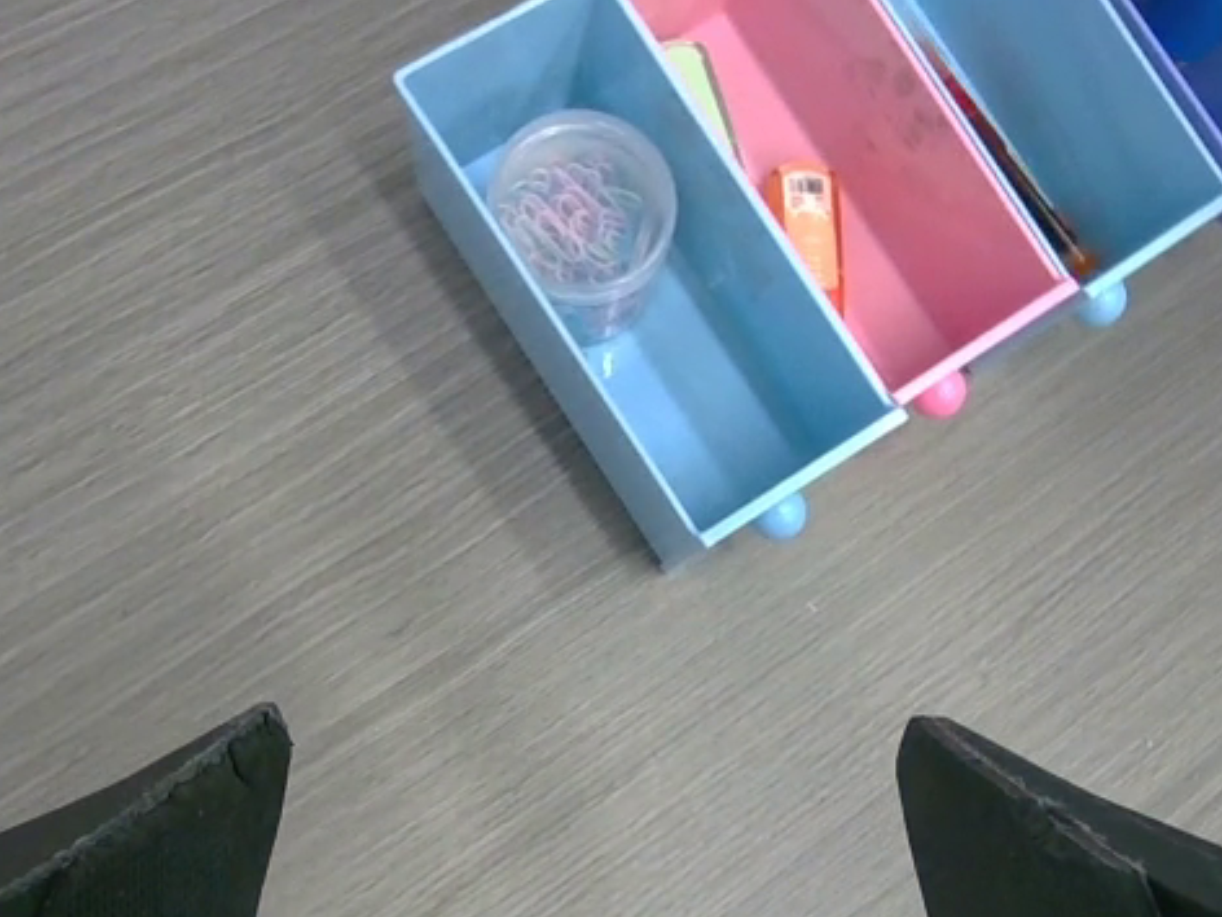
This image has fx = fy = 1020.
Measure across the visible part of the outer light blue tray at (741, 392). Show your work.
True span ≈ 17.9 cm
Edge pixels: (481, 27), (801, 517)
Span in pixels = √((801 − 481)² + (517 − 27)²) = 585 px
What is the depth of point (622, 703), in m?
0.358
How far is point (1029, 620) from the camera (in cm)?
38.6
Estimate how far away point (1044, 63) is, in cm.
36.7
